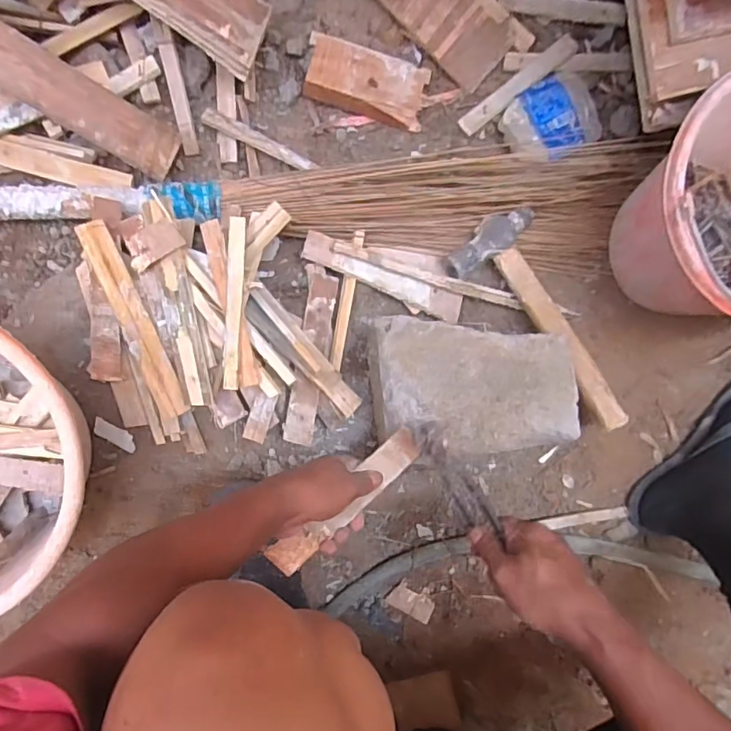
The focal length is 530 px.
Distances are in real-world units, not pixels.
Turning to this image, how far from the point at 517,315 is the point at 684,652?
1.776ft

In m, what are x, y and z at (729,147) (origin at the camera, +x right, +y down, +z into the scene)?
(0.427, -0.245, 0.775)

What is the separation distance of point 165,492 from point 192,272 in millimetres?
265

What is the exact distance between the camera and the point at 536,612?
1.339 feet

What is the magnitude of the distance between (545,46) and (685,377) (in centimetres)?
46.4

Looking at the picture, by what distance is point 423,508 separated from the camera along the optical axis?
2.340 ft

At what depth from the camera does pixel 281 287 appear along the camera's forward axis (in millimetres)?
698

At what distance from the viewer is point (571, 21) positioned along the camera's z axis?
2.715 ft

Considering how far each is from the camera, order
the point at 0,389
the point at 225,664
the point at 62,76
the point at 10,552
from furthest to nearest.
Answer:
the point at 62,76 > the point at 0,389 > the point at 10,552 > the point at 225,664

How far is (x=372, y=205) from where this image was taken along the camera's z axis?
28.09 inches

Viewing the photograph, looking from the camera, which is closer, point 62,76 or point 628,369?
point 62,76

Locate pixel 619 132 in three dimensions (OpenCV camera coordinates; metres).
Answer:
(0.312, -0.280, 0.805)

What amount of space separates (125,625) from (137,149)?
565 millimetres

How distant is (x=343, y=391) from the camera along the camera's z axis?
26.35 inches

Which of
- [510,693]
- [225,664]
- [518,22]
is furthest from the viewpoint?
[518,22]

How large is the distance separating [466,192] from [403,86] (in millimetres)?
152

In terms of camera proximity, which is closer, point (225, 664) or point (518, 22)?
point (225, 664)

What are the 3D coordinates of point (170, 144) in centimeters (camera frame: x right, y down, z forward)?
(-23.3, -24.9, 65.8)

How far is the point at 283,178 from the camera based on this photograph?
26.83 inches

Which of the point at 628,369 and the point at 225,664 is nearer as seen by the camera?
the point at 225,664

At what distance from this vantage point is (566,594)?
40.6 centimetres

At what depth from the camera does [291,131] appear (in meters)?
0.743

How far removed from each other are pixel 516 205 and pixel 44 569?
2.156 ft
